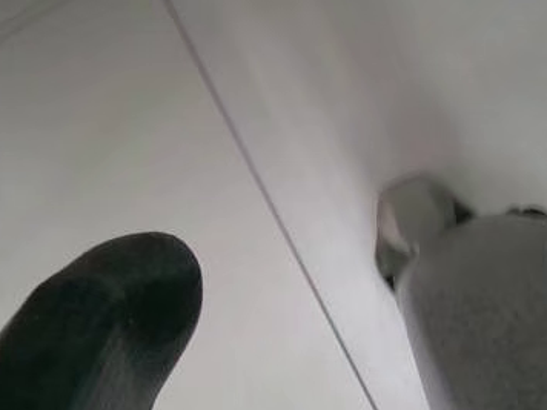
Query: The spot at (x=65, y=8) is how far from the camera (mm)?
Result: 668 mm.
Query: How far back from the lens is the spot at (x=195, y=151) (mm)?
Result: 649 mm.
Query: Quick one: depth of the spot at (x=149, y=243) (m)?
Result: 0.095 m.
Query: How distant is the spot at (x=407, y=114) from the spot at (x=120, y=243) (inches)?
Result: 21.5 in.
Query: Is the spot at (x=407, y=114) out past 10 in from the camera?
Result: Yes.
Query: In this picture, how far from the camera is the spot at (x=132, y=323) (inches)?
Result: 3.1 in.
